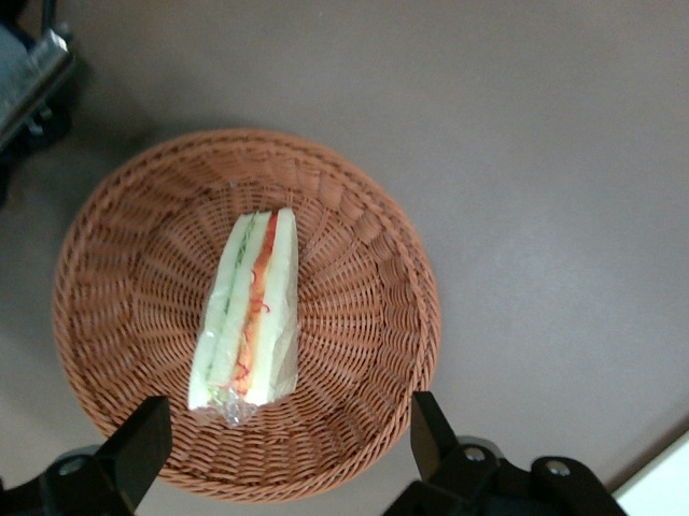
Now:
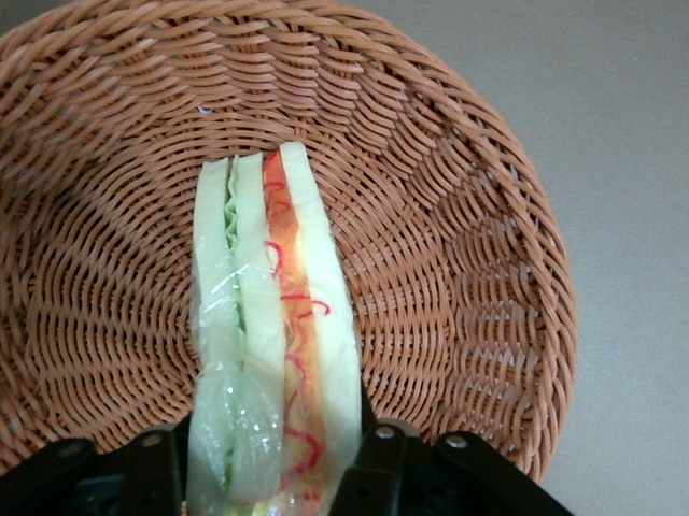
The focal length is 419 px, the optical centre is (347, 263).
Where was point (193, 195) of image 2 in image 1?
[226, 233]
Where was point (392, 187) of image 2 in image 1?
[344, 231]
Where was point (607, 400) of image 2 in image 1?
[488, 366]
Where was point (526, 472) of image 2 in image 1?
[409, 400]
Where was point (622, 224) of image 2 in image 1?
[500, 253]
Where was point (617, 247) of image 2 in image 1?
[496, 268]
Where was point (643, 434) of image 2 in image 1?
[512, 389]
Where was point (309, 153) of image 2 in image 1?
[294, 210]
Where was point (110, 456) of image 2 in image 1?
on the gripper
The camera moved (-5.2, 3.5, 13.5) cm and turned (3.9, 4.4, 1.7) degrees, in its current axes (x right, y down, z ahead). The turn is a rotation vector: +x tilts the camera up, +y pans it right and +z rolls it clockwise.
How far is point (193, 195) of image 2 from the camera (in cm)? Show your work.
In image 1: (226, 233)
Lens distortion: small
With the camera's turn undone = (226, 233) rotated by (-3.9, -4.4, -1.7) degrees = (190, 265)
Shift in y = 265 - 195 = 70 px
Pixels from centre = 265 - 263 = 2 px
Depth = (focal length * move down - pixels from centre * move ahead) / shift = (419 * 3.5 - 2 * 13.5) / 70 = (1466.5 - 27) / 70 = 1439.5 / 70 = 20.6 cm
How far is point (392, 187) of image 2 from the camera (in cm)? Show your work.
In image 1: (344, 231)
Lens distortion: small
With the camera's turn undone = (344, 231) rotated by (-3.9, -4.4, -1.7) degrees = (311, 260)
Shift in x = 311 - 392 = -81 px
Pixels from centre = 311 - 347 = -36 px
Depth = (focal length * move right - pixels from centre * move ahead) / shift = (419 * (-5.2) - (-36) * 13.5) / (-81) = (-2178.8 - (-486)) / (-81) = -1692.8 / (-81) = 20.9 cm
